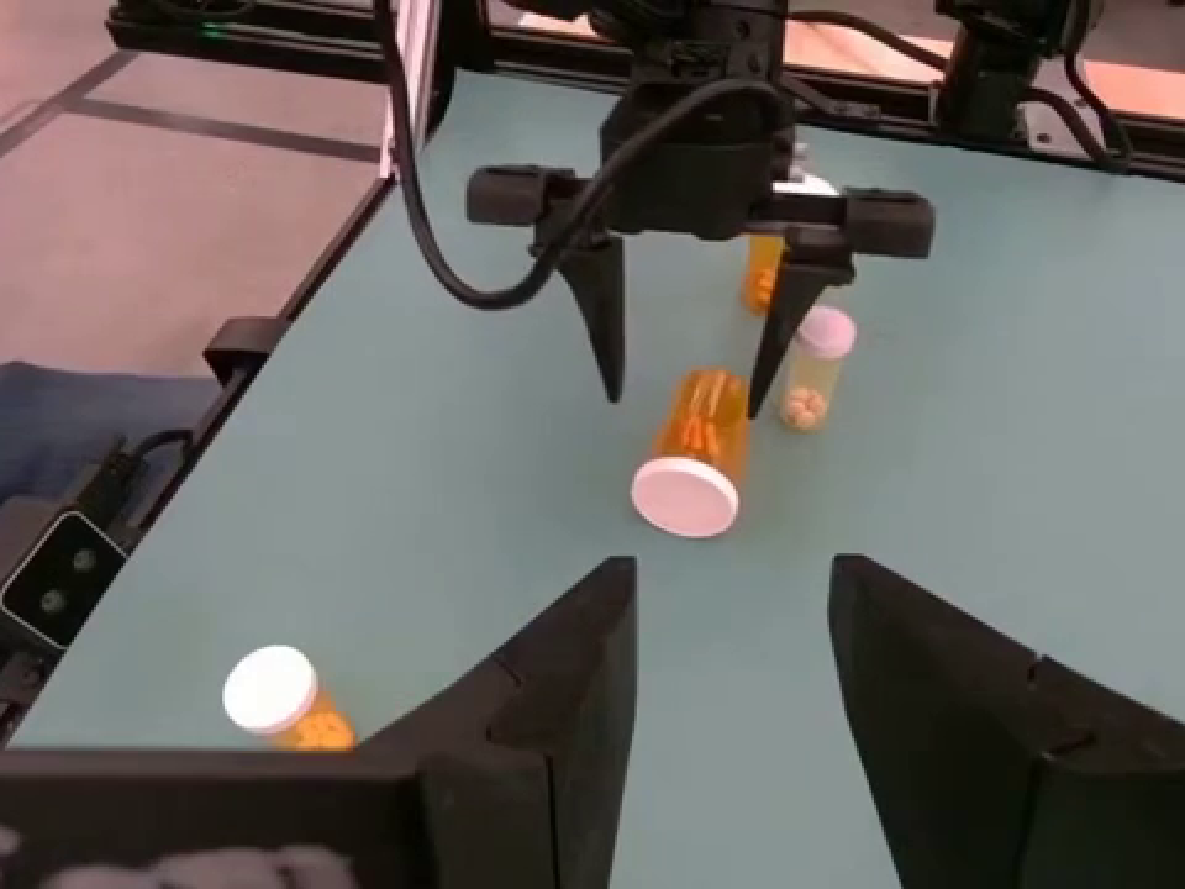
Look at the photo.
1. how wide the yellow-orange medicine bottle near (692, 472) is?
I'd estimate 39mm.
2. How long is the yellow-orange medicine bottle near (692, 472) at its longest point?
Roughly 77mm at its longest.
